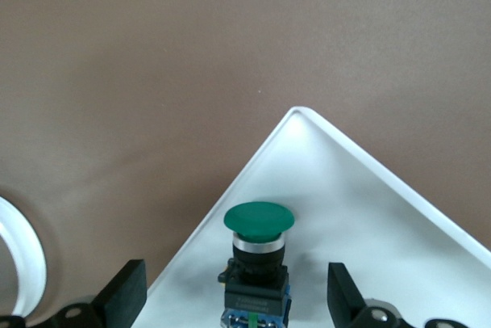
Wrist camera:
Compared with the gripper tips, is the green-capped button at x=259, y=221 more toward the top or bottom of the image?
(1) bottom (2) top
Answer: (2) top
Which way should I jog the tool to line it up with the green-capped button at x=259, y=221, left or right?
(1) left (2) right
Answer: (2) right
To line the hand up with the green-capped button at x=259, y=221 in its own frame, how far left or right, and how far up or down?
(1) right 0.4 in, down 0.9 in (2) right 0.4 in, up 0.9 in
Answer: (2) right 0.4 in, up 0.9 in
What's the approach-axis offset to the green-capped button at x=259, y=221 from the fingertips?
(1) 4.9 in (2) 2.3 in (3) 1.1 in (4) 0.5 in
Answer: (4) 0.5 in
